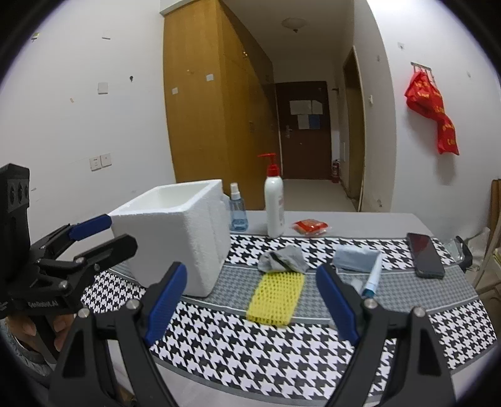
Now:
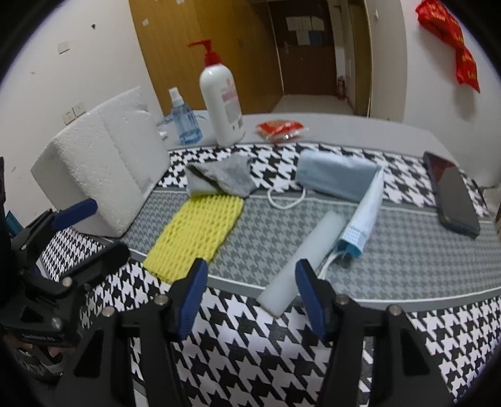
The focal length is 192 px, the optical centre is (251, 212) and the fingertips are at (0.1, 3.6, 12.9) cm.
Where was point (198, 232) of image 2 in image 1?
[283, 293]
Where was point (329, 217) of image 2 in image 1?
[354, 282]
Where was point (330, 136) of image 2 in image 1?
[344, 232]
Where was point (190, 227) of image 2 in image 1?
[276, 290]
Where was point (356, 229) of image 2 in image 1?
[371, 283]
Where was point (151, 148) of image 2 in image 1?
[224, 232]
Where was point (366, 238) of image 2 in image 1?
[376, 287]
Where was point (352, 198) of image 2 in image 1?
[365, 270]
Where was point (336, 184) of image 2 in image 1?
[356, 264]
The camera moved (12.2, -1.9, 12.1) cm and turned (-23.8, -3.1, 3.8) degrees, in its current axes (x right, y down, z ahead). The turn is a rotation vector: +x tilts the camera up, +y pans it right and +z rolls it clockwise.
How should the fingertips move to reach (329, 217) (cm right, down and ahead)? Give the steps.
Match in image 1: (354, 282)
Lens distortion: too large to triangulate
Depth by eye ≈ 16.9 cm
Right of the camera ≈ 7.4 cm
Down from the camera ≈ 0.4 cm
From the fingertips = (right, down, depth) - fingertips = (7.4, 0.4, 16.9) - (0.1, 3.6, 12.9) = (7.3, -3.2, 4.0) cm
Between the fingers? no
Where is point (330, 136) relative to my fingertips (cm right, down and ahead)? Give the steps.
Match in image 1: (344, 232)
Lens distortion: too large to triangulate
Depth by eye ≈ 29.1 cm
Right of the camera ≈ 13.6 cm
Down from the camera ≈ -13.1 cm
From the fingertips = (right, down, depth) - fingertips = (13.6, -13.1, 29.1) - (0.1, 3.6, 12.9) = (13.5, -16.7, 16.2) cm
Between the fingers? no
